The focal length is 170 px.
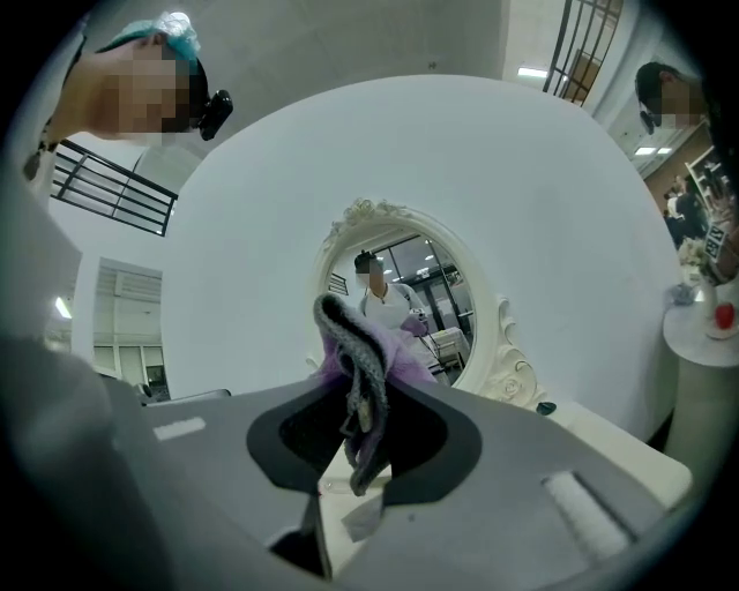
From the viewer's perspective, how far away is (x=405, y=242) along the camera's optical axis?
548 mm

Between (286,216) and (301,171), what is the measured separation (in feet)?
0.812

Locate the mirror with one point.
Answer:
(416, 301)

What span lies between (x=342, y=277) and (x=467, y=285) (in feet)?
1.315

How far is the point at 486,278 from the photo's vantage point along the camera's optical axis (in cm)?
42.1

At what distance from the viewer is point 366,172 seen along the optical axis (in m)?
0.586

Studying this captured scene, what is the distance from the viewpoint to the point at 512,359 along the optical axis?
1.204 feet

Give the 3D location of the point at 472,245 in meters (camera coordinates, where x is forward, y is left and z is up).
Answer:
(0.445, -0.295, 0.130)

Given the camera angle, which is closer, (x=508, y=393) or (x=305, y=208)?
(x=508, y=393)

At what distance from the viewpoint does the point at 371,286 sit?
58.0cm

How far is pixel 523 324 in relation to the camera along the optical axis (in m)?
0.374

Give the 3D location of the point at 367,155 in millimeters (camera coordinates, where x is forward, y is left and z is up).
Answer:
(603, 3, 547)

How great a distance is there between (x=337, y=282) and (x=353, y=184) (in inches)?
14.62

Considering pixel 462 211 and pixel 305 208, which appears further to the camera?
pixel 305 208

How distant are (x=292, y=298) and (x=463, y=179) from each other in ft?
2.352

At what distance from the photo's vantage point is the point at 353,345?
8.8 centimetres

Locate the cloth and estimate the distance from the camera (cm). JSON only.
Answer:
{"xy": [359, 348], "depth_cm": 8.9}

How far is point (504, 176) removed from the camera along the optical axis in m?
0.446
